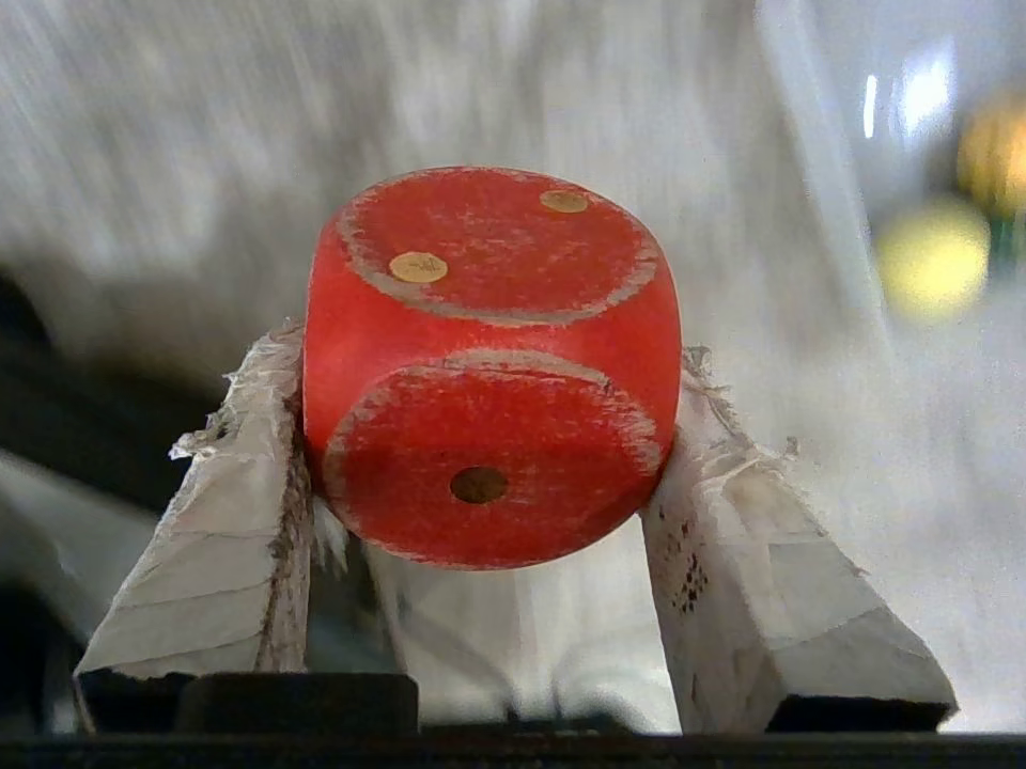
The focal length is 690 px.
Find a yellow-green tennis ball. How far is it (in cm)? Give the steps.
Pixel: (935, 241)
Opposite edges: (921, 207), (952, 314)
Size in pixels = √((952 - 921)² + (314 - 207)²) = 111 px
Real size ≈ 8.0 cm
Distance from the camera = focal length · real size / size in pixels = 690 · 8.0 / 111 = 49.7 cm
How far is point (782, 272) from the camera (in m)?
0.512
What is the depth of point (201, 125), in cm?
46.6
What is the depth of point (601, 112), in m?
0.461
